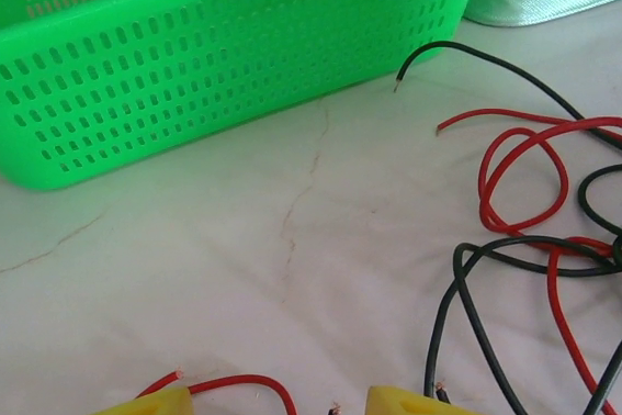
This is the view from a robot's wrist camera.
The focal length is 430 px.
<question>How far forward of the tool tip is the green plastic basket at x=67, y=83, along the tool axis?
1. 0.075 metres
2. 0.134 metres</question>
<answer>2</answer>
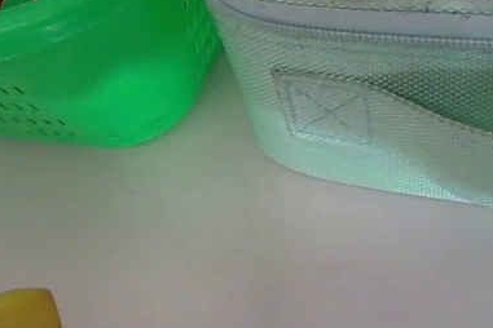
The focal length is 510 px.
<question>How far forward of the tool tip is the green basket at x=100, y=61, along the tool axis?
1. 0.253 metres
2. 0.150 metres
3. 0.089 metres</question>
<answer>3</answer>
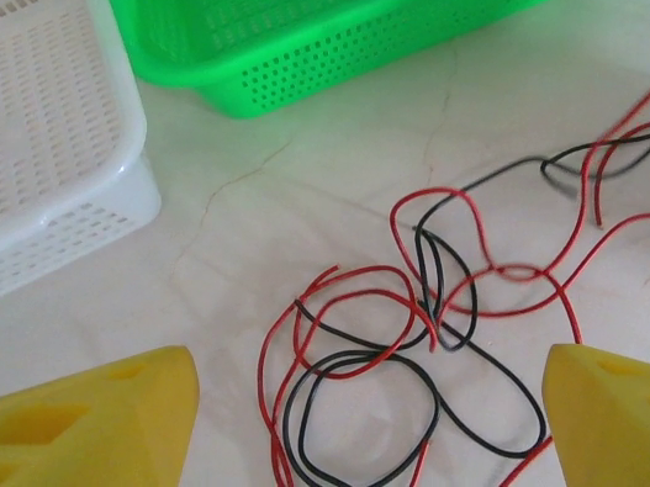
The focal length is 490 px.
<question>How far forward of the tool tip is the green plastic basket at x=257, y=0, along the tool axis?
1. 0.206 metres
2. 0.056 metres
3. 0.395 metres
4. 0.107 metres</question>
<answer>3</answer>
